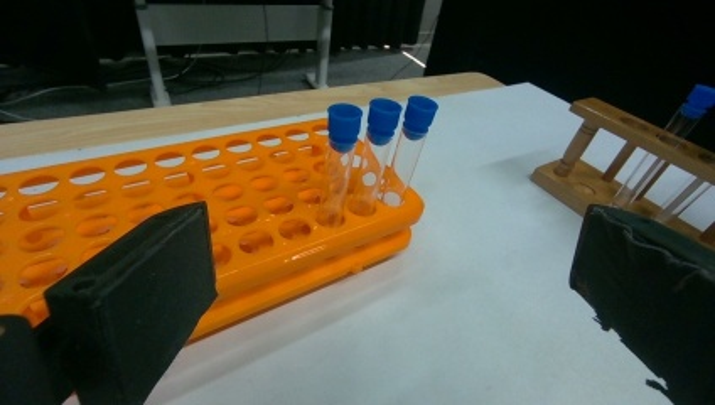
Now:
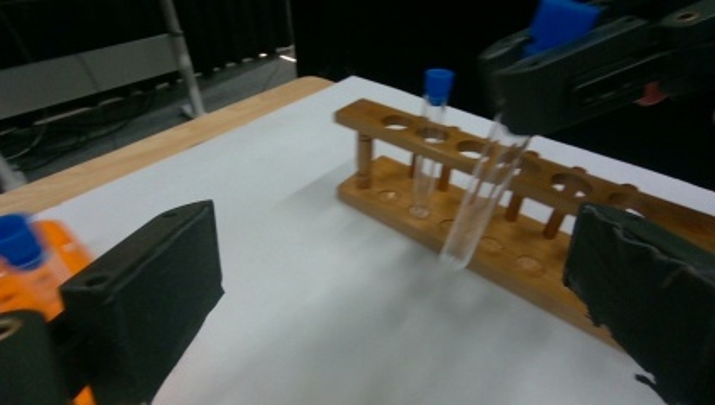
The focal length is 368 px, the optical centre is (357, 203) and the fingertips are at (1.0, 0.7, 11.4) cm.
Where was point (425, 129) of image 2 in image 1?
[664, 136]
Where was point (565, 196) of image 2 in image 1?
out of view
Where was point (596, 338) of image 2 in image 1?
out of view
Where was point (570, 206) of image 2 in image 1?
out of view
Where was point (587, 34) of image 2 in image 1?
out of view
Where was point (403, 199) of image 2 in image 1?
[598, 197]
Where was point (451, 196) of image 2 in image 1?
[643, 207]
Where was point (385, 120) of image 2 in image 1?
[622, 119]
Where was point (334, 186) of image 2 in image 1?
[534, 166]
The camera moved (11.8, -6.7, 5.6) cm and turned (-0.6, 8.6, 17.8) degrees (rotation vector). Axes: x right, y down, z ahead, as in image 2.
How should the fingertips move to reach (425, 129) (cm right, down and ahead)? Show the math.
Same point in image 1: (664, 136)
Lens distortion: small
Corrected for the turn = (664, 136) rotated by (0.6, -8.6, -17.8) degrees = (551, 65)
Shift in x = 551 − 425 = 126 px
Pixels from centre = 551 − 357 = 194 px
Depth = (focal length × move right − pixels from centre × move ahead) ÷ shift = (368 × 11.8 − 194 × 5.6) ÷ 126 = (4342.4 − 1086.4) ÷ 126 = 3256 ÷ 126 = 25.8 cm
Right of the camera = (x − centre x) × depth ÷ focal length = (425 − 357) × 25.8 ÷ 368 = 4.8 cm
Down from the camera = (y − centre y) × depth ÷ focal length = (129 − 203) × 25.8 ÷ 368 = -5.2 cm
From the fingertips = (right, down, depth) − fingertips = (4.8, -5.2, 25.8) − (1.0, 0.7, 11.4) = (3.8, -5.9, 14.4) cm
Between the fingers? no
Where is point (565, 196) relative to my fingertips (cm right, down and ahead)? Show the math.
Same point in image 1: out of view, so can't triangulate
Estimated depth ≈ 19.9 cm
Right of the camera ≈ 11.4 cm
Down from the camera ≈ -0.4 cm
From the fingertips = (right, down, depth) − fingertips = (11.4, -0.4, 19.9) − (1.0, 0.7, 11.4) = (10.4, -1.1, 8.5) cm
Between the fingers? no
